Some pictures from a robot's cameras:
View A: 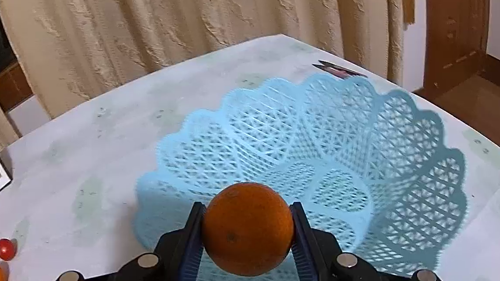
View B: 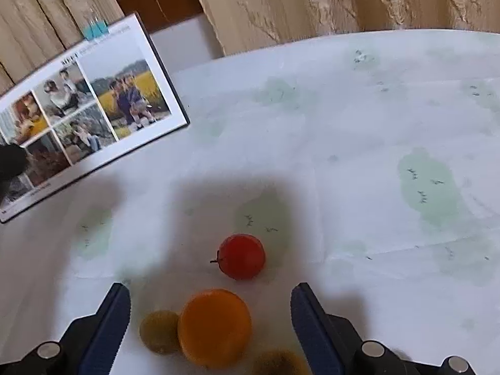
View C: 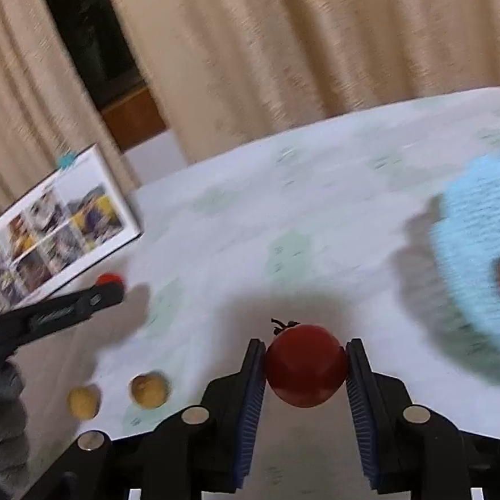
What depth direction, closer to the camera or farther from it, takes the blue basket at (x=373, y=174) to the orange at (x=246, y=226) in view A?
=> Closer.
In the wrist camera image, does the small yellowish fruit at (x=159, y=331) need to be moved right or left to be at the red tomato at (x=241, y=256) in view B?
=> Right.
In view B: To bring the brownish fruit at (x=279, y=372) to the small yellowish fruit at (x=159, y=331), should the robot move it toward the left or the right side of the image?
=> Left.
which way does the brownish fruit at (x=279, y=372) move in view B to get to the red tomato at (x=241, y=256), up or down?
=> Up.
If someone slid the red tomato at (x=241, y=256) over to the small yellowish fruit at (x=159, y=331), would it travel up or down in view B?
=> Down.
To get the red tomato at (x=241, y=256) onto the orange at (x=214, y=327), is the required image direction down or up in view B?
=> Down.
